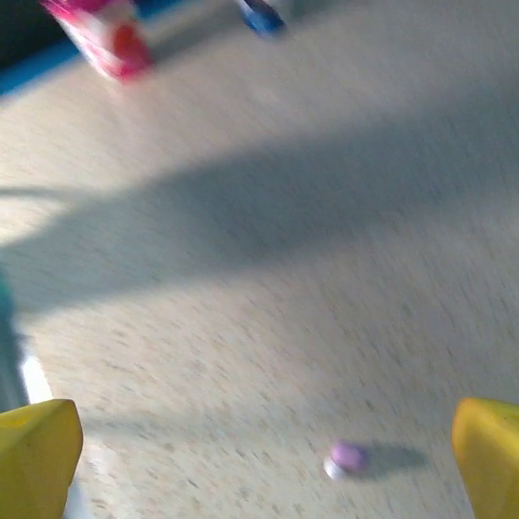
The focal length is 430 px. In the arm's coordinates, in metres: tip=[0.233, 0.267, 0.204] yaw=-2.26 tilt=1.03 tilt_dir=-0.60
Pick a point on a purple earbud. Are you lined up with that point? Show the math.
Purple earbud: pixel (346, 456)
Where the gripper would land if lowered straight down: (311, 489)
Offset right in the picture ≈ 0.023 m
Offset up in the picture ≈ 0.016 m
Picture right, in the arm's axes = (cos(yaw), sin(yaw)) = (cos(-2.26), sin(-2.26)) = (-0.636, -0.772)
Picture up, in the arm's axes = (-sin(yaw), cos(yaw)) = (0.772, -0.636)
Move = offset right · picture right + offset up · picture up = 0.023 · (-0.636, -0.772) + 0.016 · (0.772, -0.636) = (-0.002, -0.028) m
Goal = tip + move = (0.233, 0.267) + (-0.002, -0.028) = (0.231, 0.239) m
Length of the move = √((-0.002)² + (-0.028)²) = 0.028 m
Lined up (within 0.02 m)? 0.028 ≥ 0.02, so no
